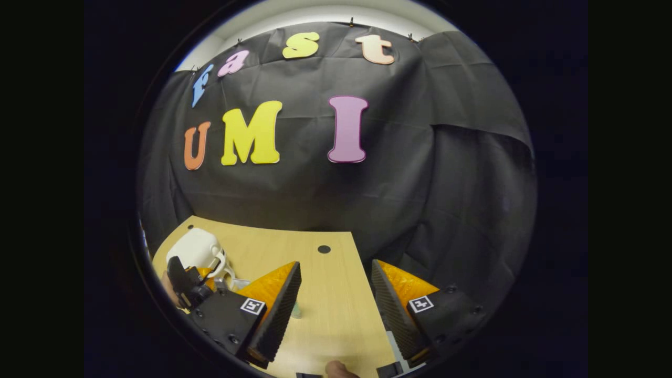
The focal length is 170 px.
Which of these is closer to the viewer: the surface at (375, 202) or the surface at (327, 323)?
the surface at (327, 323)
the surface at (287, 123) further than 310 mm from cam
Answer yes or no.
yes
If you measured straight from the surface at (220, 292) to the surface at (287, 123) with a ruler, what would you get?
757 mm
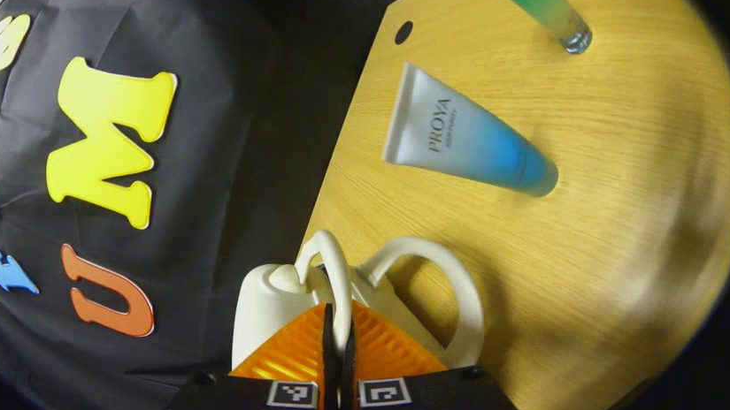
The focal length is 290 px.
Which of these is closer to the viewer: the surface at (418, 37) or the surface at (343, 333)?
the surface at (343, 333)
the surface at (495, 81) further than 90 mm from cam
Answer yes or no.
yes
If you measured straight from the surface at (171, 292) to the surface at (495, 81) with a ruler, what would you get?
688 mm
